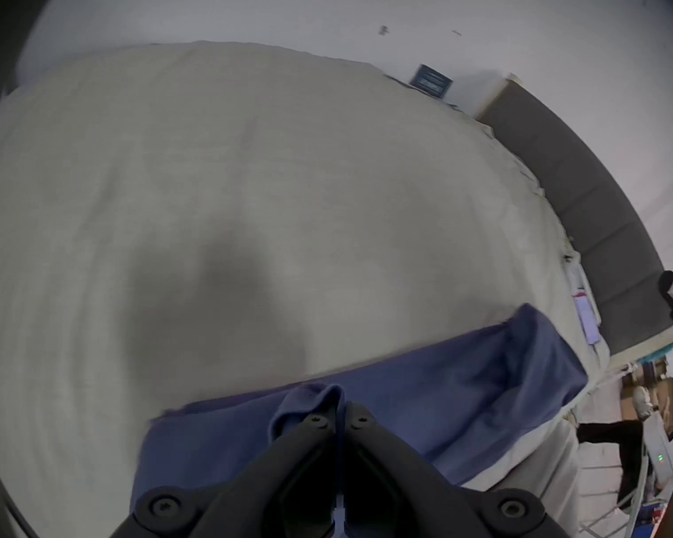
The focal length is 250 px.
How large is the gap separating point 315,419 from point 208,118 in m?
0.364

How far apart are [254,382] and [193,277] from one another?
9.4 cm

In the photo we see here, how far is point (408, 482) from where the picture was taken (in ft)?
0.159

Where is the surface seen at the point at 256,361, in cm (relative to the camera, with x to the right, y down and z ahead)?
(-5.8, 6.6, 16.7)

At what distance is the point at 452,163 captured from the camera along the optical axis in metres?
0.471

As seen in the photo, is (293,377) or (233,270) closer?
(293,377)

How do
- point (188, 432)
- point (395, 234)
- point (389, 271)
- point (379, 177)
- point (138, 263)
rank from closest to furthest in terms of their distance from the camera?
point (188, 432)
point (138, 263)
point (389, 271)
point (395, 234)
point (379, 177)

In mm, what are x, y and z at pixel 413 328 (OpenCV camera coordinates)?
(76, 58, 235)

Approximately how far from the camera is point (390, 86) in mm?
671

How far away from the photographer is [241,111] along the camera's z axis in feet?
1.003

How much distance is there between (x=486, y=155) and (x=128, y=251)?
0.830 meters

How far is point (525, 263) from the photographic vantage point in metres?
0.414

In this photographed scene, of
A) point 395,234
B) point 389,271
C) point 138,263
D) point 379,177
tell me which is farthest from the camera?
point 379,177

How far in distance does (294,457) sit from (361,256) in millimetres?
206

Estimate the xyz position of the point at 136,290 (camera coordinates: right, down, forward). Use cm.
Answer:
(-15.4, 1.2, 15.3)

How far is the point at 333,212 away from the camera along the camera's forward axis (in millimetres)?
267

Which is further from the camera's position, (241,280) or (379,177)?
(379,177)

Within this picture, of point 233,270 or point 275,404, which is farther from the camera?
point 233,270

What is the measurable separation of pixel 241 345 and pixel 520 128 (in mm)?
1173

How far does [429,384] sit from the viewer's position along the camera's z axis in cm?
19.3

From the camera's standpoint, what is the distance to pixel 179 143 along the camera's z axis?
0.775 ft

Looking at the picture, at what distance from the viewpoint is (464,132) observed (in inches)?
26.23

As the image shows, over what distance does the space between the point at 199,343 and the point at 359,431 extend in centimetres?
13.4
